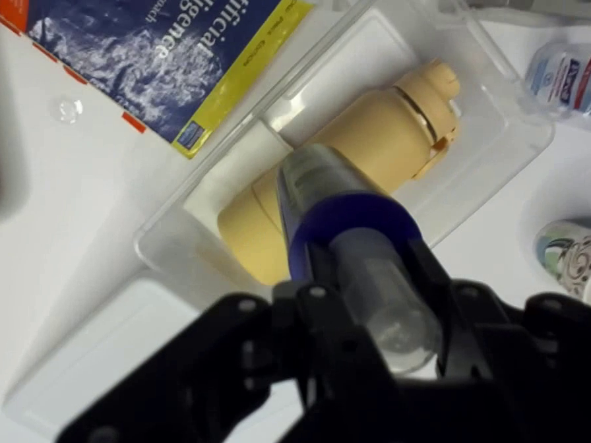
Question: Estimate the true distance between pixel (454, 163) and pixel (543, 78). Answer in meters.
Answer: 0.115 m.

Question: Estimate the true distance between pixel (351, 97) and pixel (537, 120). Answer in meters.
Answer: 0.169 m.

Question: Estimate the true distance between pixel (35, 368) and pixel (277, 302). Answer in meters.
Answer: 0.524 m.

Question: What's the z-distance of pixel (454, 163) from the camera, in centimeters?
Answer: 50.8 cm.

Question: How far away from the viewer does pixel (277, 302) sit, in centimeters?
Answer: 13.0 cm.

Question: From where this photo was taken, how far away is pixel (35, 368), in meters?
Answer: 0.541 m.

